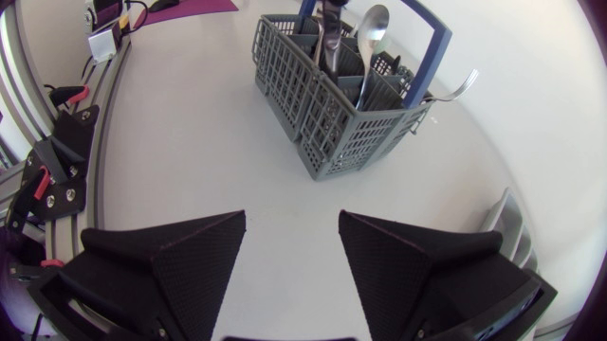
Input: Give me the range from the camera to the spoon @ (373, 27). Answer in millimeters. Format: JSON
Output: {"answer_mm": 190}
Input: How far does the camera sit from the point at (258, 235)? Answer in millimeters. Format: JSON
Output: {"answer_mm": 207}
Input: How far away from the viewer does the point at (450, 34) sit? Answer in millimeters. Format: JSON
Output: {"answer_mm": 122}
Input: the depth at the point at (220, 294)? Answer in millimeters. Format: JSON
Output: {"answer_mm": 79}
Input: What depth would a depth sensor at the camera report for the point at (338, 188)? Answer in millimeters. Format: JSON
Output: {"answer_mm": 259}
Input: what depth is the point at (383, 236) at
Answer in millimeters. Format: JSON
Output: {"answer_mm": 68}
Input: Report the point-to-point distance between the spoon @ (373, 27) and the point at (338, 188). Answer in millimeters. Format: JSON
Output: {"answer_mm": 193}
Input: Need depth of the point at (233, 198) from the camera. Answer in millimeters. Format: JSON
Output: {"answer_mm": 223}
